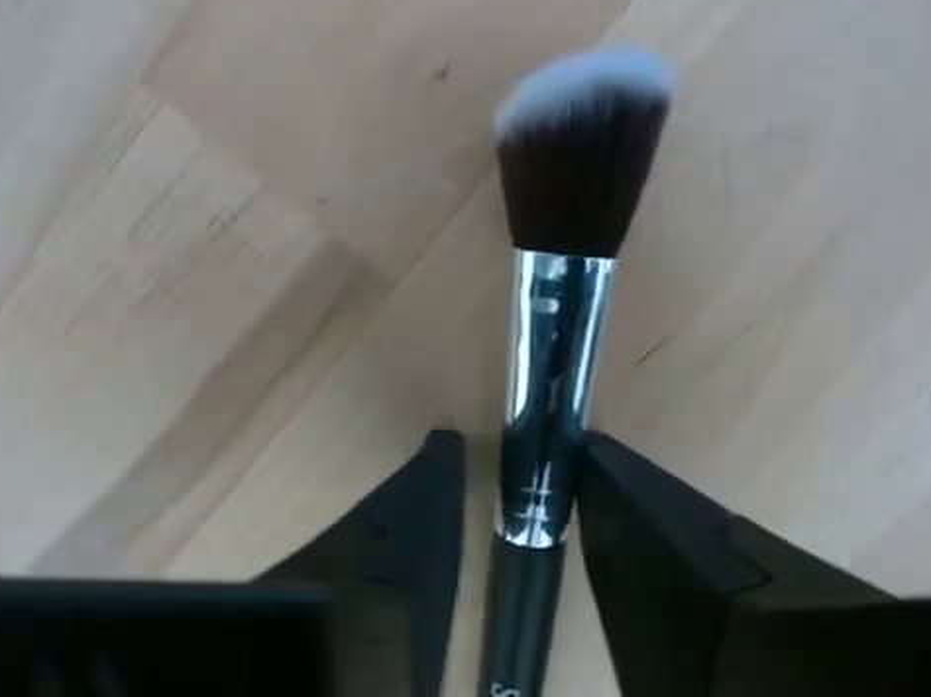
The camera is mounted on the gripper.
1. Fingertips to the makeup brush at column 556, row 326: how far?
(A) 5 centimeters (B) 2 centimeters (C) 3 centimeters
C
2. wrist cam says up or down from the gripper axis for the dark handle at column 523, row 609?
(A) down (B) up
A
